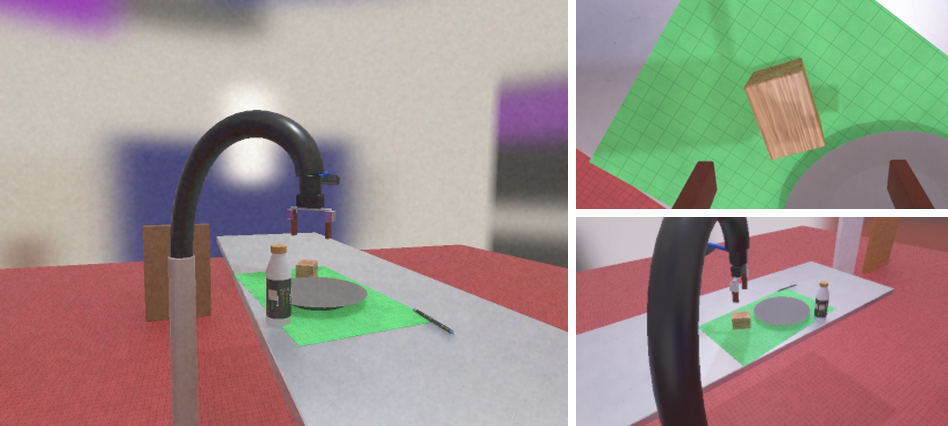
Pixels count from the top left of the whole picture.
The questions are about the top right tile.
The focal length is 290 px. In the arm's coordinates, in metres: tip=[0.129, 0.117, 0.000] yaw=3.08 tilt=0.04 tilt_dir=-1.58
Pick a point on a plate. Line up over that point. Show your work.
Plate: pixel (863, 202)
Spot straight below the gripper: (801, 120)
Gap right in the image ≈ 0.064 m
Gap up in the image ≈ -0.115 m
Image right, in the arm's axes = (cos(yaw), sin(yaw)) = (cos(3.08), sin(3.08)) = (-0.998, 0.062)
Image up, in the arm's axes = (-sin(yaw), cos(yaw)) = (-0.062, -0.998)
Move = gap right · image right + gap up · image up = 0.064 · (-0.998, 0.062) + (-0.115) · (-0.062, -0.998) = (-0.057, 0.119) m
Goal = tip + move = (0.129, 0.117) + (-0.057, 0.119) = (0.072, 0.236) m
Length of the move = √((-0.057)² + 0.119²) = 0.132 m
Already lined up (within 0.02 m)? 0.132 ≥ 0.02, so no
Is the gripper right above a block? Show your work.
Block: pixel (785, 109)
Spot straight below the gripper: (801, 120)
Gap right in the image ≈ -0.013 m
Gap up in the image ≈ 0.009 m
Image right, in the arm's axes = (cos(yaw), sin(yaw)) = (cos(3.08), sin(3.08)) = (-0.998, 0.062)
Image up, in the arm's axes = (-sin(yaw), cos(yaw)) = (-0.062, -0.998)
Move = gap right · image right + gap up · image up = -0.013 · (-0.998, 0.062) + 0.009 · (-0.062, -0.998) = (0.012, -0.010) m
Goal = tip + move = (0.129, 0.117) + (0.012, -0.010) = (0.141, 0.107) m
Length of the move = √(0.012² + (-0.010)²) = 0.016 m
Lined up (within 0.02 m)? 0.016 < 0.02, so yes
